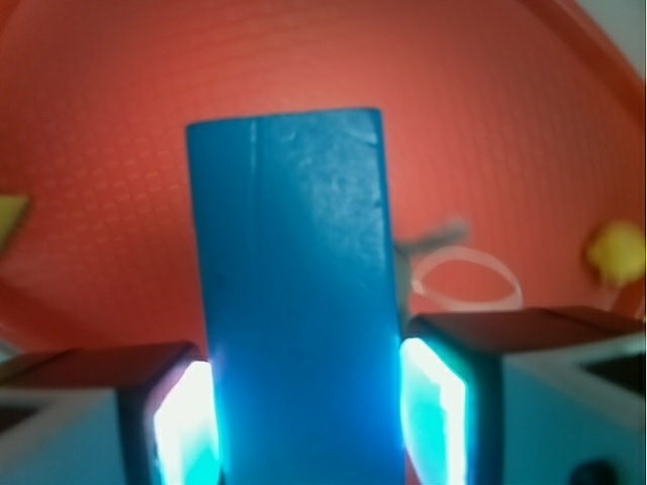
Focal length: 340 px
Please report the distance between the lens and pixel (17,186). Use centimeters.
Roughly 14.6 cm from the viewpoint.
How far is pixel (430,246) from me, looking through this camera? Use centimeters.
Its depth is about 17.2 cm.
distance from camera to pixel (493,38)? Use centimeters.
I'd say 16.0 cm.
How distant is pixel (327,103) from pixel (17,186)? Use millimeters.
~151 mm
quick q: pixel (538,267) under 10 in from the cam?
yes
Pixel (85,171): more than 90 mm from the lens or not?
yes
